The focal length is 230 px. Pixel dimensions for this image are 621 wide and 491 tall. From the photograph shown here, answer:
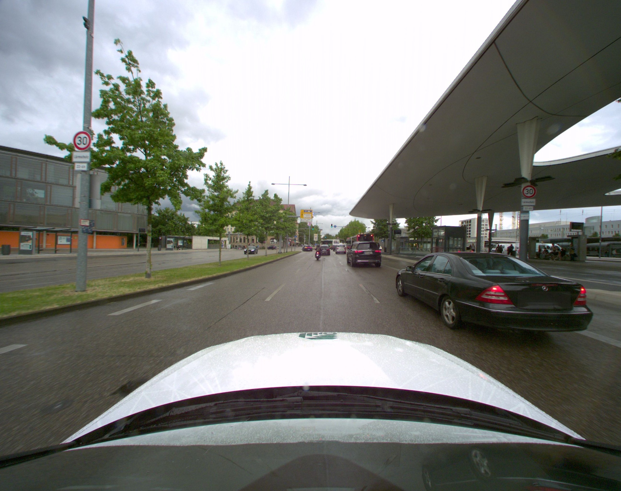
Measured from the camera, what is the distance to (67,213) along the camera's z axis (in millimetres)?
35815

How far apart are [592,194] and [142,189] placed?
39493mm

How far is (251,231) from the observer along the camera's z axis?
2079cm

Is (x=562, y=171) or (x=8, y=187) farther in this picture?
(x=8, y=187)

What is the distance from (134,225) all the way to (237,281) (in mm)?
44906

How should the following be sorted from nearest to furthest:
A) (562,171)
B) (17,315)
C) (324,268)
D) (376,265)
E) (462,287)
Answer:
(462,287)
(17,315)
(324,268)
(376,265)
(562,171)

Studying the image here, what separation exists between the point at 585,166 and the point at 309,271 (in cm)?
2145

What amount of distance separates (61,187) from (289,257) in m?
37.5

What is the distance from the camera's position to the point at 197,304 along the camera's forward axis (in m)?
6.09

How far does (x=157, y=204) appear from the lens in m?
10.0

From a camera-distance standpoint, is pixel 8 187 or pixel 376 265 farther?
pixel 8 187

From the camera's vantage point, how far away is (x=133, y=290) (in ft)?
24.0

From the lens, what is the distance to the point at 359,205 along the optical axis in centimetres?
3786

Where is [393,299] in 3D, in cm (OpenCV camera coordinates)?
(220, 152, 651)

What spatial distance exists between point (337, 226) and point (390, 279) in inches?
1805

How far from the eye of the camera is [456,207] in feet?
110

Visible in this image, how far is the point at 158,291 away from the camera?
25.3ft

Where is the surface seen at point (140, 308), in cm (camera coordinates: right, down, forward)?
(-418, 152, 555)

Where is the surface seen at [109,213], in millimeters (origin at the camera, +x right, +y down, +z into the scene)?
(-34941, -5170, 39518)

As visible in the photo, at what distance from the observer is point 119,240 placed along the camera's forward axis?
42589 mm

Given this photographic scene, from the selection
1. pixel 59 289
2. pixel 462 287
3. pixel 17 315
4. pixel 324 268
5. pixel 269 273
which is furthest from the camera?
pixel 324 268

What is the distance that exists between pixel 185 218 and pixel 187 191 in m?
55.7

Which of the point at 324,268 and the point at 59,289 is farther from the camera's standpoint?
the point at 324,268
